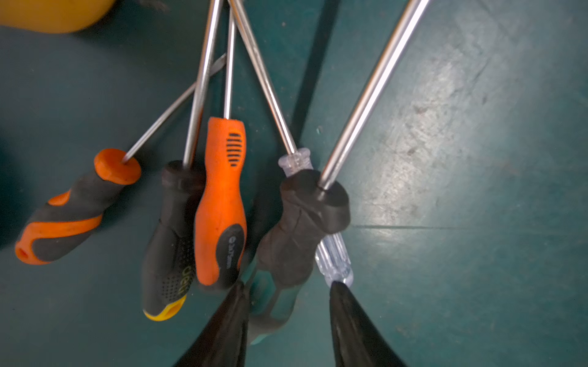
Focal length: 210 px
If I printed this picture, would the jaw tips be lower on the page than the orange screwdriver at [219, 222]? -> Yes.
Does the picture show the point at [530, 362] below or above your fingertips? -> Below.
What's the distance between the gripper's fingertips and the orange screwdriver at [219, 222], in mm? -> 46 mm.
